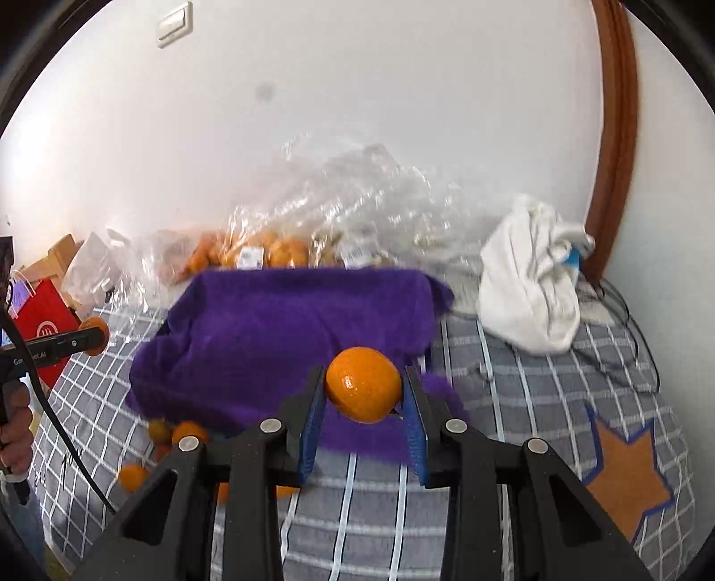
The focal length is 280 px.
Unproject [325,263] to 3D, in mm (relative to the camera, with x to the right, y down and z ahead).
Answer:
(-54, -58, 384)

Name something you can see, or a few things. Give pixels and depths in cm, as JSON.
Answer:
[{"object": "glossy orange", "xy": [362, 385], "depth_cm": 10.5}]

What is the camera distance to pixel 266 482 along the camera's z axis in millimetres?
52

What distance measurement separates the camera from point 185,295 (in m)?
0.333

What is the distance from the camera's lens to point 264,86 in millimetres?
328

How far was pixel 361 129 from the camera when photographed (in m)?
0.376

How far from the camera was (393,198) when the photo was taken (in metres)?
0.384

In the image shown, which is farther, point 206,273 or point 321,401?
point 206,273

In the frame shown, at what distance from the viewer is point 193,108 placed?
0.341 m

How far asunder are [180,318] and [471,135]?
0.516 meters

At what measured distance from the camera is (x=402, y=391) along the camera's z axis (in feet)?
0.359

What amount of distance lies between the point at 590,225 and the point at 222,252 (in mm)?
707

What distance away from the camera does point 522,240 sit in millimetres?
275

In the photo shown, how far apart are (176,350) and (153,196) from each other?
427mm

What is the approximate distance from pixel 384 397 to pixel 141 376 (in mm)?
298

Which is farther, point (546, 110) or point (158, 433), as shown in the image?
point (546, 110)

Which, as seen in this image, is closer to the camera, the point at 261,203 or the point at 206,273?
the point at 206,273

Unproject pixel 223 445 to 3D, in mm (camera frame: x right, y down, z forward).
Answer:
(-42, 43, 68)
